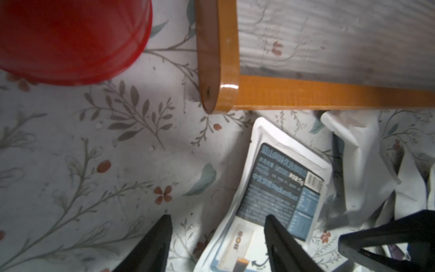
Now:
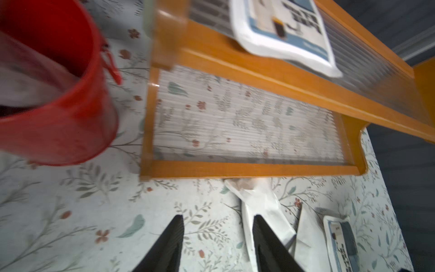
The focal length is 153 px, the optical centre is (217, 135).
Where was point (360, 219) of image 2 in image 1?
out of view
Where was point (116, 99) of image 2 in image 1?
out of view
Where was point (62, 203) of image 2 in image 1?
[93, 149]
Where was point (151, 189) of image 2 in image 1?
[220, 126]
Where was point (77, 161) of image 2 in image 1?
[96, 76]
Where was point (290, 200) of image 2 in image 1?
[389, 142]
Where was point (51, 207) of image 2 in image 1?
[77, 156]
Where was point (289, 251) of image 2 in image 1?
[384, 203]
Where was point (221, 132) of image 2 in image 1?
[314, 33]
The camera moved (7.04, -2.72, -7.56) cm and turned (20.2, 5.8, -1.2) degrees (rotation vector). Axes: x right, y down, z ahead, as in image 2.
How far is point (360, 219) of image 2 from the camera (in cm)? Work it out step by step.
Match in image 1: out of view, so can't triangulate
Depth by eye ≈ 36.1 cm
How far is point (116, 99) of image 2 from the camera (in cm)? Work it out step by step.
Match in image 1: out of view, so can't triangulate
Depth by eye ≈ 19.6 cm
